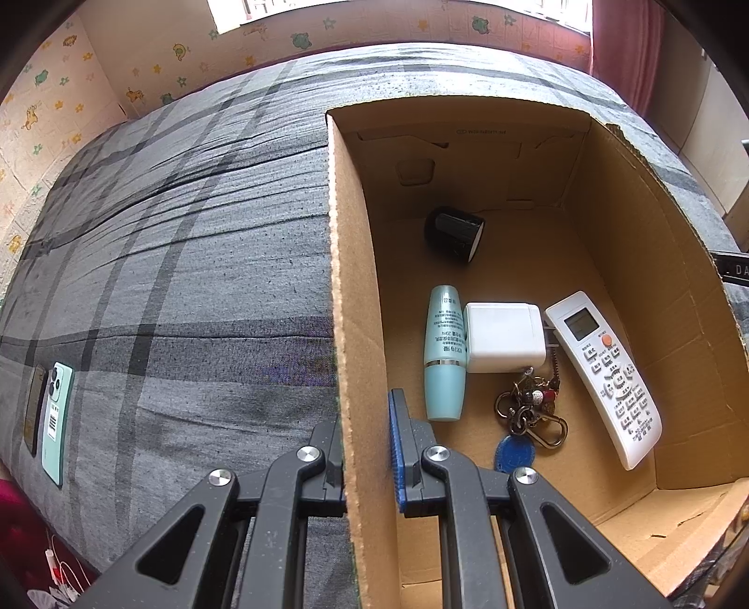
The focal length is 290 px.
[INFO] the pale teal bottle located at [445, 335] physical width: 2.5 centimeters.
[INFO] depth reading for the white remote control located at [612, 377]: 14.1 centimeters.
